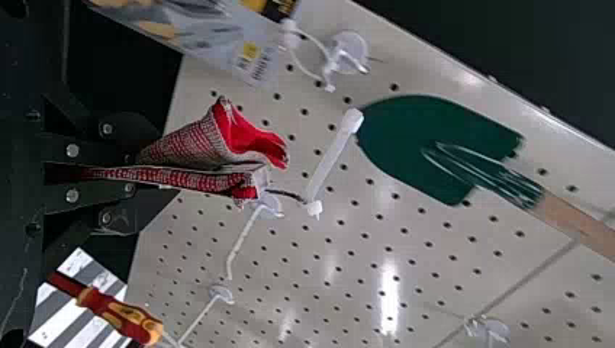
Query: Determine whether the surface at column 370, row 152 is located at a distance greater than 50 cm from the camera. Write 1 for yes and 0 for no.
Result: 0
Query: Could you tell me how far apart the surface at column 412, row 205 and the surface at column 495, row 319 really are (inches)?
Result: 6.7 in
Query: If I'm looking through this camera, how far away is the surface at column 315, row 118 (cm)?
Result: 29.0 cm
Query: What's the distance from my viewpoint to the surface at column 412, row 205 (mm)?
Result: 305 mm
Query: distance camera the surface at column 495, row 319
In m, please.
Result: 0.340 m
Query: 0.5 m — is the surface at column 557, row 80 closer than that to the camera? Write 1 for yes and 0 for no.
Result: 1
